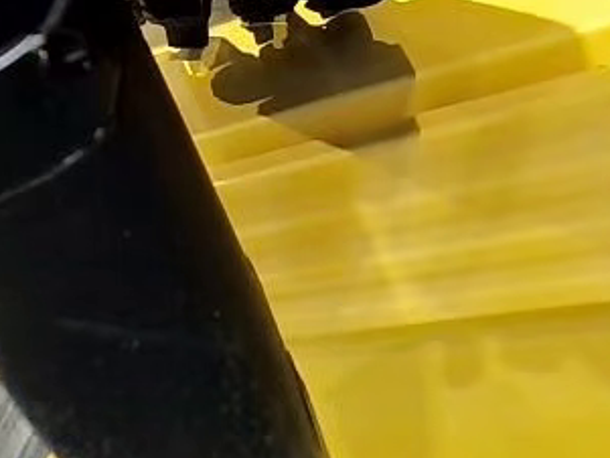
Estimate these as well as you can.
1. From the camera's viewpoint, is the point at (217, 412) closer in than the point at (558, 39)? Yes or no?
yes
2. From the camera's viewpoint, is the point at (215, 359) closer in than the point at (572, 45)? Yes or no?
yes
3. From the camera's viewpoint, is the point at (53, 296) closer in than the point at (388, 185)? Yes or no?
yes
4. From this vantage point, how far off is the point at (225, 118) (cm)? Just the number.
11.5
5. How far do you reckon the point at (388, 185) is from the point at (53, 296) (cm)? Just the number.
6.1
